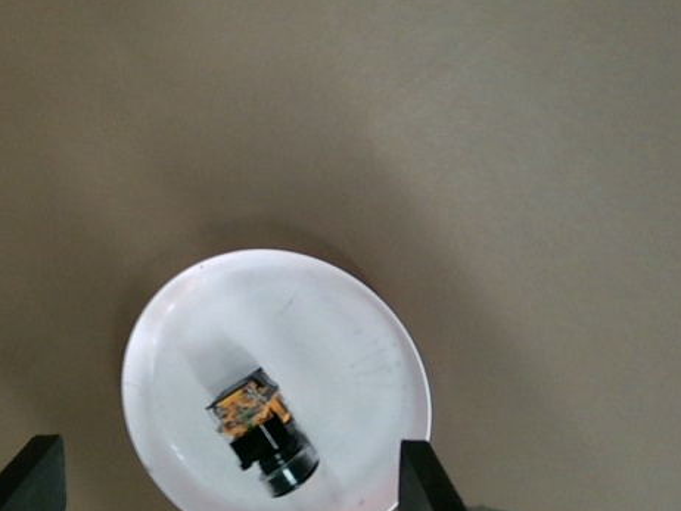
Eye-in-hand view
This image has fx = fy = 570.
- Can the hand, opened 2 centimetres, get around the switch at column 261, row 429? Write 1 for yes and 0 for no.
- 0
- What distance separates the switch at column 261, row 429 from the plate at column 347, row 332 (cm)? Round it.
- 7 centimetres.
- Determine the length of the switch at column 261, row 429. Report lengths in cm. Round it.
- 7 centimetres.
